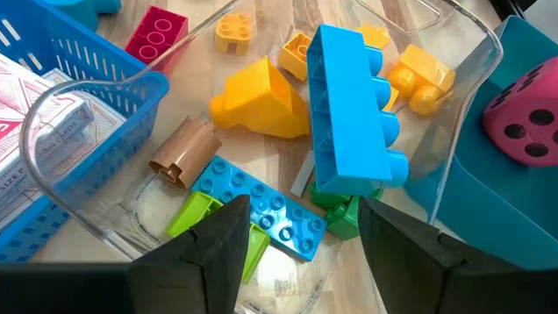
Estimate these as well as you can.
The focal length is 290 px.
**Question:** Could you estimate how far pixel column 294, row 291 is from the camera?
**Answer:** ~19.6 cm

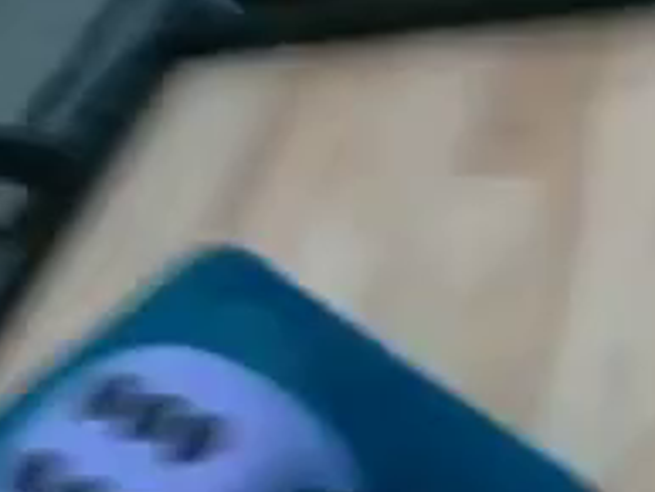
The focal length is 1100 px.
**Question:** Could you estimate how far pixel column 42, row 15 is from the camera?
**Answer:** ~298.8 cm

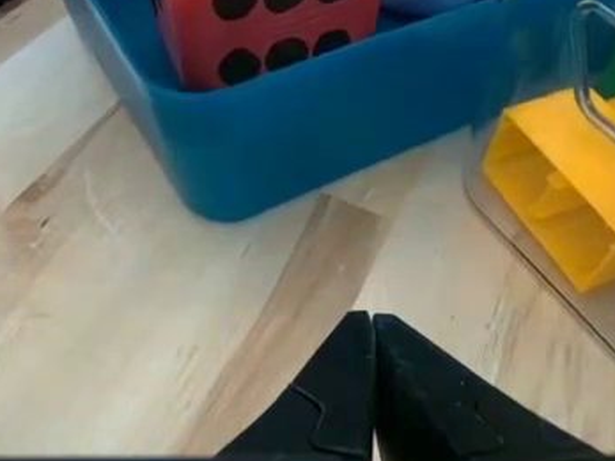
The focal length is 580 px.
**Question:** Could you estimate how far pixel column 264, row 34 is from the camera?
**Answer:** ~21.4 cm

